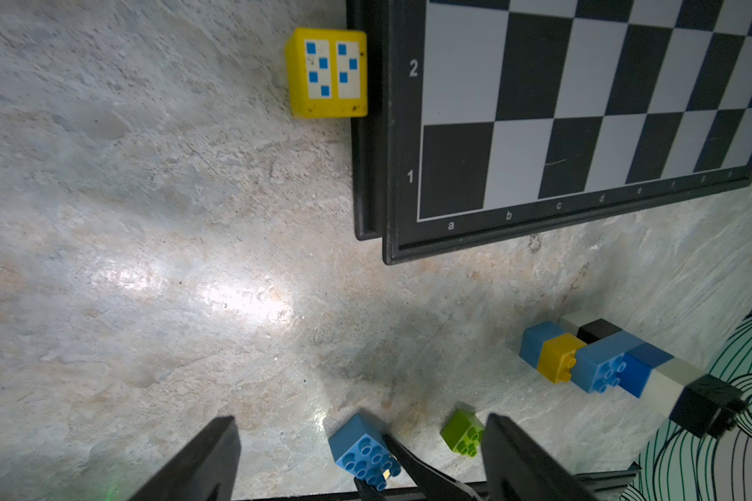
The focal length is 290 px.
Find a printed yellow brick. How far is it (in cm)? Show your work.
Location: (556, 363)
Opposite edges: (548, 379), (570, 334)
Apparent span = sqrt((570 - 548)^2 + (379 - 334)^2) = 50 px
True span ≈ 4.4 cm
Distance = focal length * true span / apparent span = 290 * 4.4 / 50 = 25.5 cm
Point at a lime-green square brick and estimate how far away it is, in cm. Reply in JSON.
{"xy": [463, 430], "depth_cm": 27.3}
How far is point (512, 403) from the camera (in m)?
0.322
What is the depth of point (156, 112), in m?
0.124
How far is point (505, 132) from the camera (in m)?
0.144
